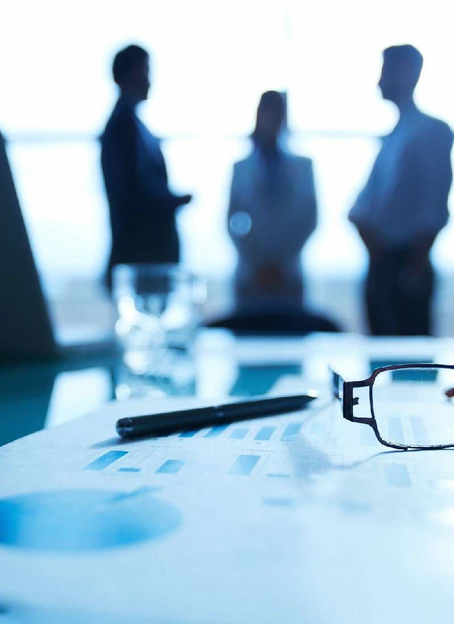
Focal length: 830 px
Input: how far between the black pen located at <212, 415> and the drinking glass located at <157, 316>
[mm]
Output: approximately 261 mm
Input: Quick check: the drinking glass wider than 100 mm?
Output: nope
Input: What would you say the width of the black pen is? [mm]
Output: approximately 11 mm
